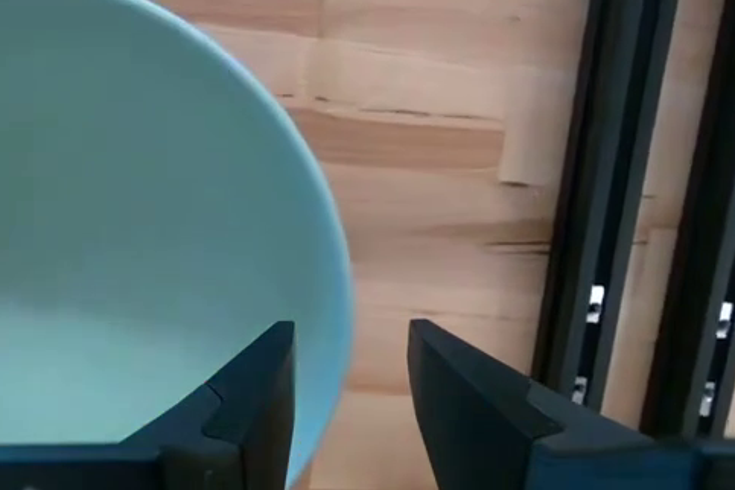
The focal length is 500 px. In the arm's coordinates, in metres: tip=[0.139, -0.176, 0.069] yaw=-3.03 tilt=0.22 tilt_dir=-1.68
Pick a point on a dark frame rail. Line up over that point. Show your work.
Dark frame rail: pixel (606, 210)
Going straight down, the gripper lands at: (351, 323)
Offset right in the image ≈ 0.106 m
Offset up in the image ≈ 0.024 m
Image right, in the arm's axes = (cos(yaw), sin(yaw)) = (cos(-3.03), sin(-3.03)) = (-0.994, -0.111)
Image up, in the arm's axes = (-sin(yaw), cos(yaw)) = (0.111, -0.994)
Move = offset right · image right + offset up · image up = 0.106 · (-0.994, -0.111) + 0.024 · (0.111, -0.994) = (-0.103, -0.036) m
Goal = tip + move = (0.139, -0.176) + (-0.103, -0.036) = (0.036, -0.212) m
Length of the move = √((-0.103)² + (-0.036)²) = 0.109 m
Already lined up (within 0.02 m)? 0.109 ≥ 0.02, so no
